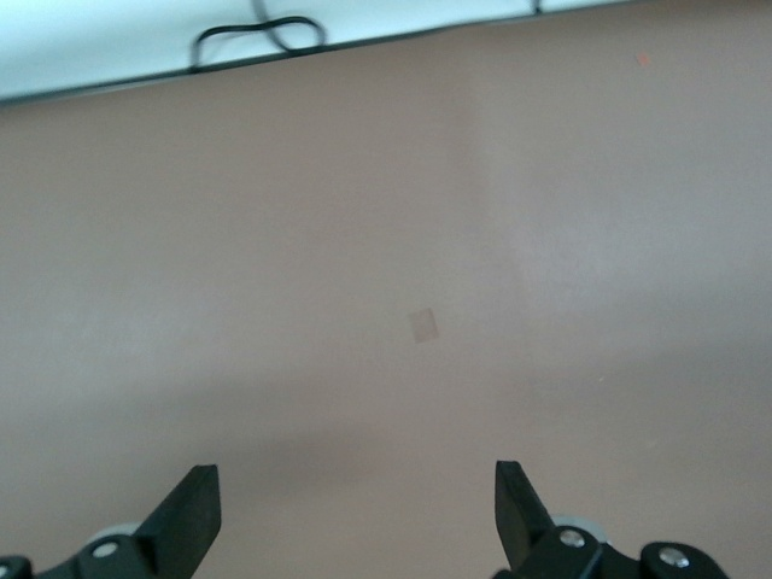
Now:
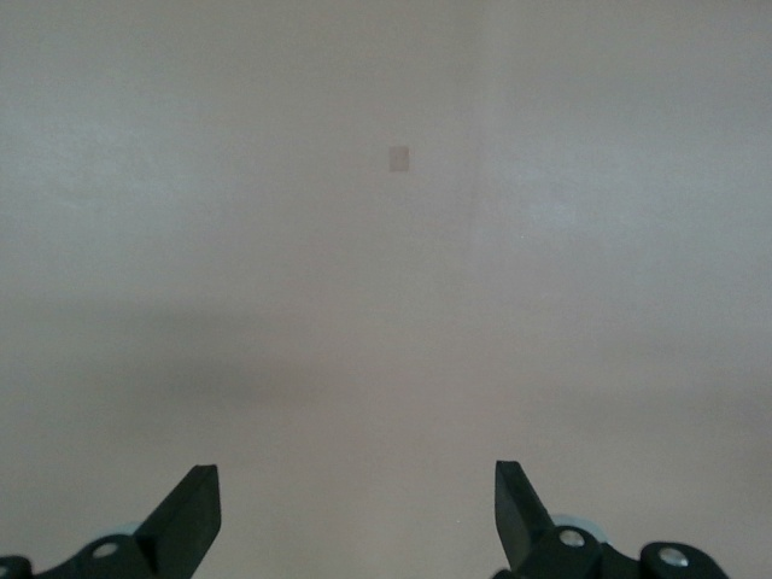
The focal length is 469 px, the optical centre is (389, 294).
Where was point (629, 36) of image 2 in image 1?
[654, 111]
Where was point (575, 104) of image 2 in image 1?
[618, 204]
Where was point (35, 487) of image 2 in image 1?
out of view
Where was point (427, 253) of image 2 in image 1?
[493, 434]
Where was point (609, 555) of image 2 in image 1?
on the gripper
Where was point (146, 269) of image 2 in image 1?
hidden
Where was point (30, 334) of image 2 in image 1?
out of view
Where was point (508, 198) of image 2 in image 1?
[573, 337]
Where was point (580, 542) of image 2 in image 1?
on the gripper
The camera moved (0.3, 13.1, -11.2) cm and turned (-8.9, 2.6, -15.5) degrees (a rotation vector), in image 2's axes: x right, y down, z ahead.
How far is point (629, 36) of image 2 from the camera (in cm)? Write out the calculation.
Match in image 1: (654, 111)
Lens distortion: small
Corrected for the turn = (654, 111) rotated by (8.9, -2.6, 15.5) degrees = (692, 109)
Disparity in y = 109 - 36 = 73 px
Pixels from centre = 109 - 294 = -185 px
Depth = (focal length · move down - pixels from centre · move ahead) / disparity = (469 · 13.1 - (-185) · (-11.2)) / 73 = (6143.9 - 2072) / 73 = 4071.9 / 73 = 55.8 cm
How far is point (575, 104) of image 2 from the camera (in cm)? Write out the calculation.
Match in image 1: (618, 204)
Lens distortion: small
Corrected for the turn = (618, 204) rotated by (8.9, -2.6, 15.5) degrees = (625, 193)
Disparity in y = 193 - 104 = 89 px
Pixels from centre = 193 - 294 = -101 px
Depth = (focal length · move down - pixels from centre · move ahead) / disparity = (469 · 13.1 - (-101) · (-11.2)) / 89 = (6143.9 - 1131.2) / 89 = 5012.7 / 89 = 56.3 cm
